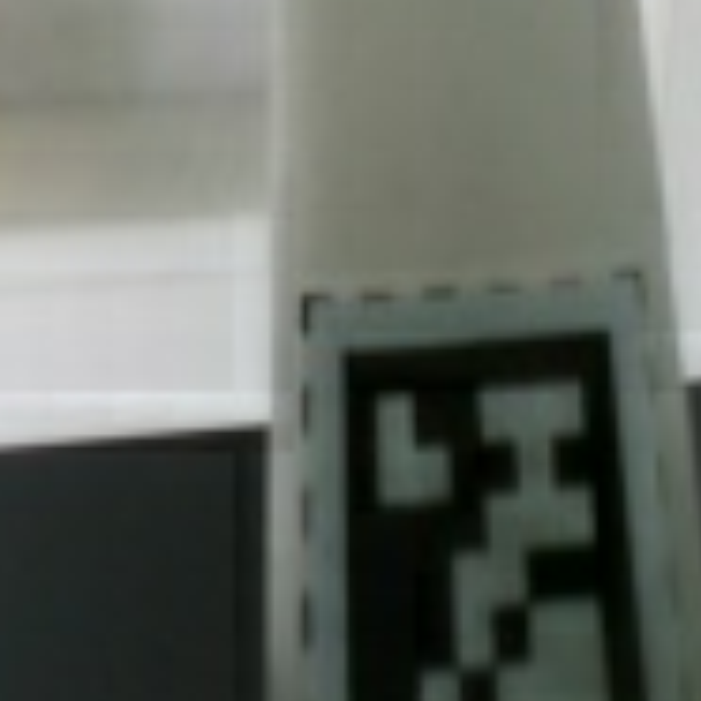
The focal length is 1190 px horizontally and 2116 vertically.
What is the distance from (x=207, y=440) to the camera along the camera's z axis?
27.3 centimetres

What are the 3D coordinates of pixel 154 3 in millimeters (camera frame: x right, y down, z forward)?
(-37, -37, 232)

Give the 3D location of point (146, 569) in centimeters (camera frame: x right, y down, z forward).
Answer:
(-4.8, 2.9, 28.6)

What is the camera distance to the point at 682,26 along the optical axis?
0.683 ft

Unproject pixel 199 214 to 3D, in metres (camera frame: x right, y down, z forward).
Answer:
(-0.028, -0.014, 0.222)

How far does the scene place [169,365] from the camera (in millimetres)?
227

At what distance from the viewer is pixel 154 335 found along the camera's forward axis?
0.225 meters

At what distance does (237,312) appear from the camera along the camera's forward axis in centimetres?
22.5

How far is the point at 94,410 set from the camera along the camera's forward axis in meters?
0.229

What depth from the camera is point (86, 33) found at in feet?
0.768

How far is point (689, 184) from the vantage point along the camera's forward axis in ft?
0.720

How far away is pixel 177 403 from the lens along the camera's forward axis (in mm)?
229
